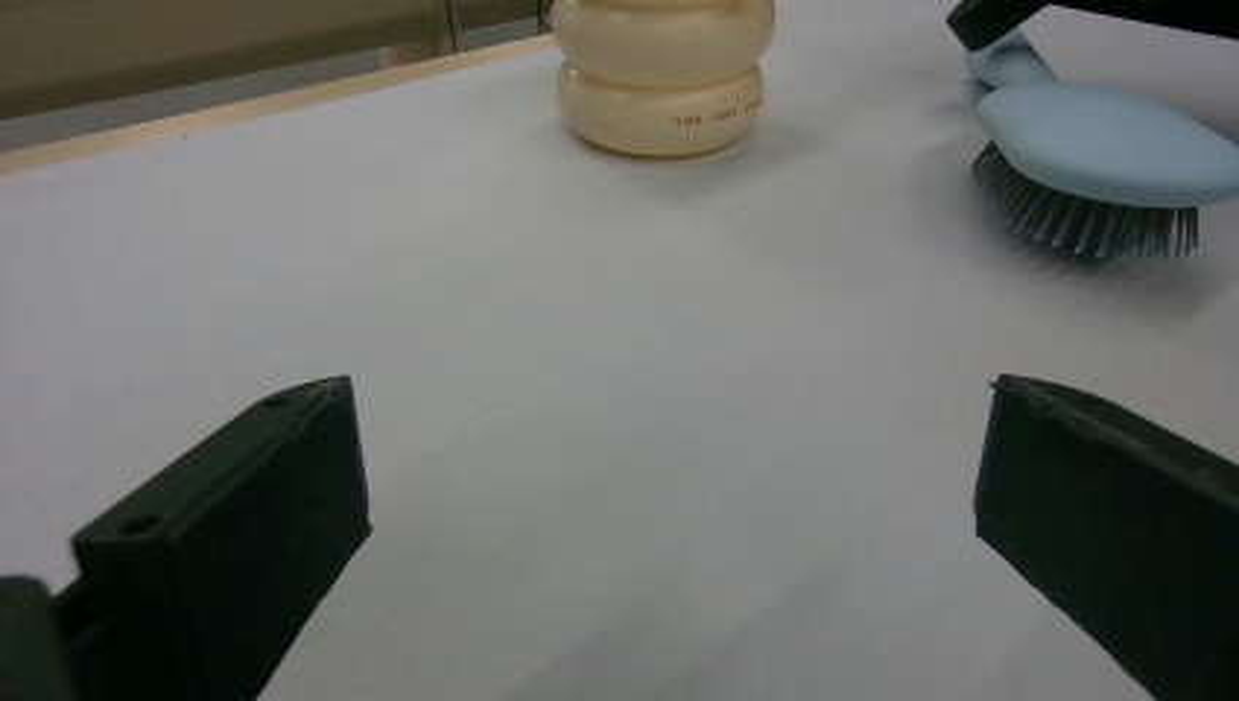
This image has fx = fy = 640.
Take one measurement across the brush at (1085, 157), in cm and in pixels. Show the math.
True span ≈ 6.8 cm
Edges: (1043, 243), (1119, 91)
Apparent span = √((1119 - 1043)² + (243 - 91)²) = 170 px
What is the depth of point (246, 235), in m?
0.256
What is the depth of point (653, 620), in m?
0.140
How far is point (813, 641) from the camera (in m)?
0.136
